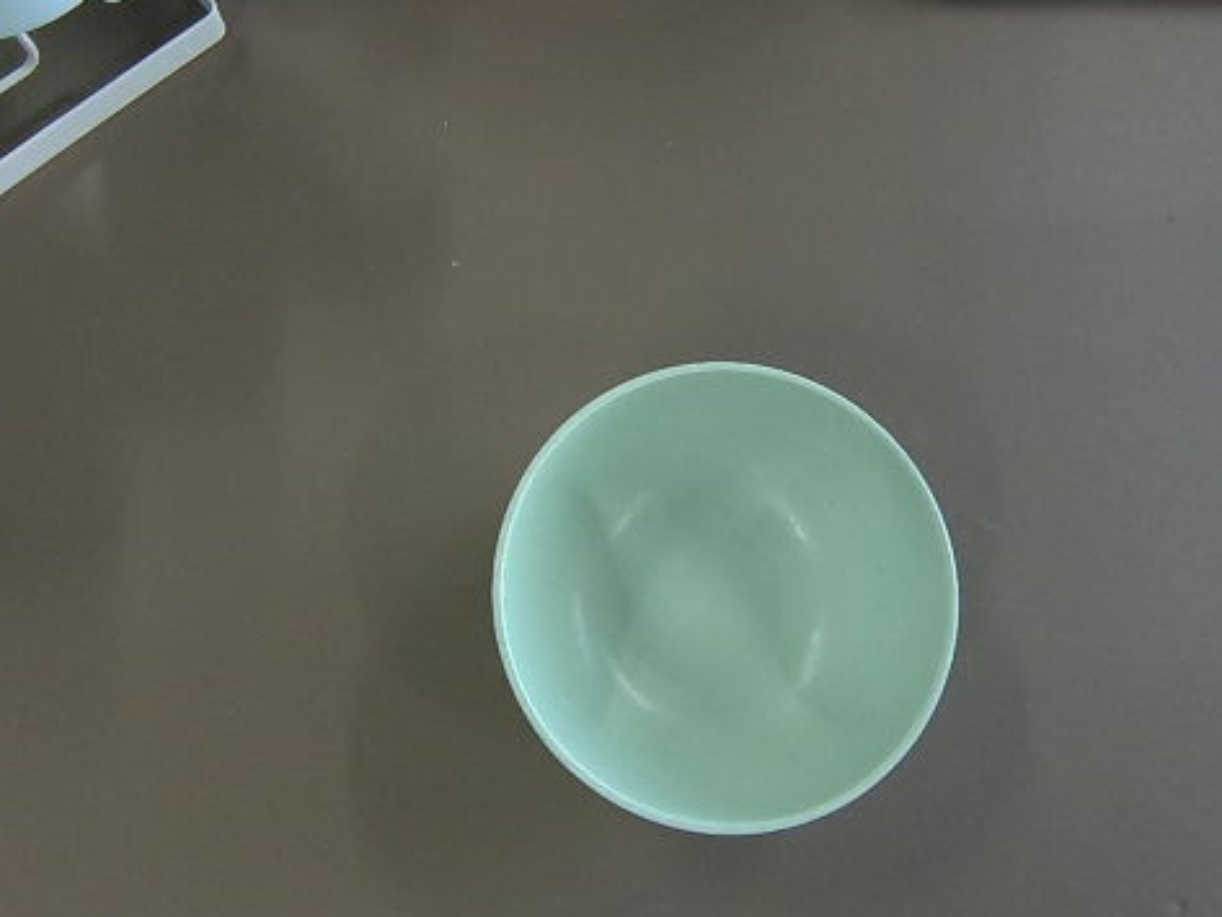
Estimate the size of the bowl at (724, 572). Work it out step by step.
Real size ≈ 13.4 cm
Edges: (725, 362), (725, 833)
Size in the image = 833 - 362 = 471 px
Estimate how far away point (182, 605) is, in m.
0.38
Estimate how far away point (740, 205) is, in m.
0.43
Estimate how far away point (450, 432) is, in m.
0.40
